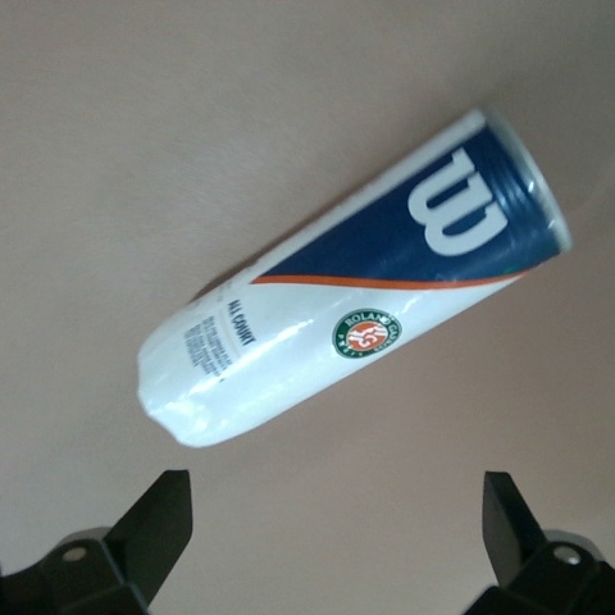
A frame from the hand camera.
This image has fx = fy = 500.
In real life, the can @ (436, 236) is about 20.6 centimetres long.
The width of the can @ (436, 236) is 6.7 centimetres.
